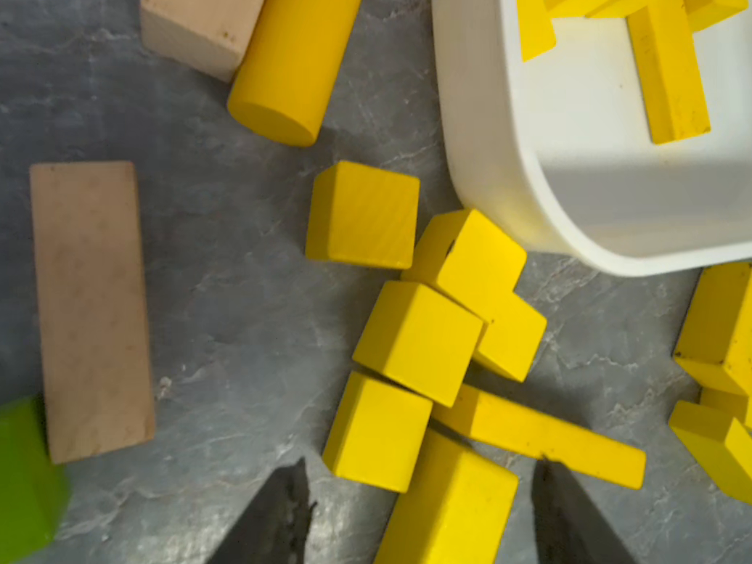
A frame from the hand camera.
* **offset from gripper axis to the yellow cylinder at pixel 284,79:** left 38 millimeters; up 55 millimeters
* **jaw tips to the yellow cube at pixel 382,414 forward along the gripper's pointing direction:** 59 millimeters
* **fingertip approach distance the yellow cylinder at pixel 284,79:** 89 millimeters
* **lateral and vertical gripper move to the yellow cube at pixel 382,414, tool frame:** left 9 millimeters; down 45 millimeters
